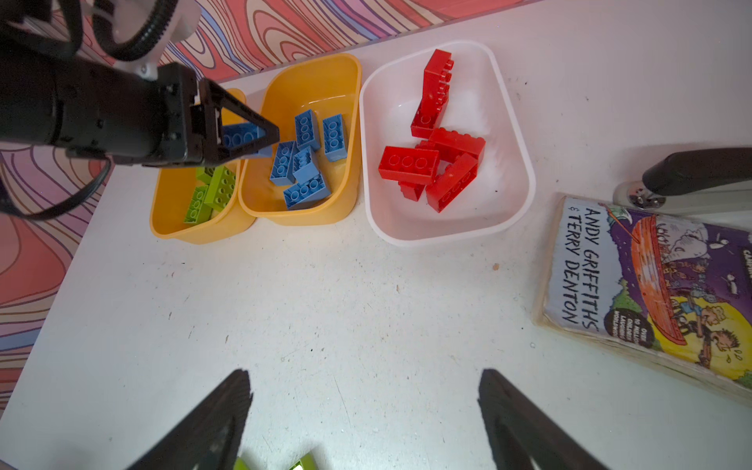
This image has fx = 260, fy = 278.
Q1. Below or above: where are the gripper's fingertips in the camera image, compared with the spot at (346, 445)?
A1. In the camera image, the gripper's fingertips are above the spot at (346, 445).

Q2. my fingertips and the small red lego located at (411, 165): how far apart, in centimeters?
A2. I'd put it at 24.3cm.

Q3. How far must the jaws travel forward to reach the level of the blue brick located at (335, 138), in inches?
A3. Looks like 13.6in.

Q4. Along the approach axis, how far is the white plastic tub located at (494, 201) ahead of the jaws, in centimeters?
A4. 22.7cm from the fingertips.

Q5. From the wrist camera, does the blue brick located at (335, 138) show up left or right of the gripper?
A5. My answer: left.

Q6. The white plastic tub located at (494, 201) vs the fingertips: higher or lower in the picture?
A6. The white plastic tub located at (494, 201) is higher in the picture.

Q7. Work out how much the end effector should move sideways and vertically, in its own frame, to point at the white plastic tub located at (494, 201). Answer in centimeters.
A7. It's 15.9cm to the right and 2.1cm down.

